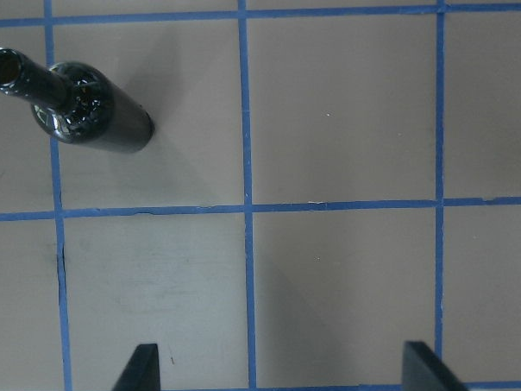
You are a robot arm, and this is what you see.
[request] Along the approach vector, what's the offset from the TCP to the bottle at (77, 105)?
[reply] The bottle at (77, 105): 6.9 in.
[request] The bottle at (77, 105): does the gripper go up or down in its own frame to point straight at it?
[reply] Shift up.
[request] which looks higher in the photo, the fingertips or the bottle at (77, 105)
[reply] The bottle at (77, 105) is higher in the photo.
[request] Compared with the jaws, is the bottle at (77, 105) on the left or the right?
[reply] Confirmed: left.
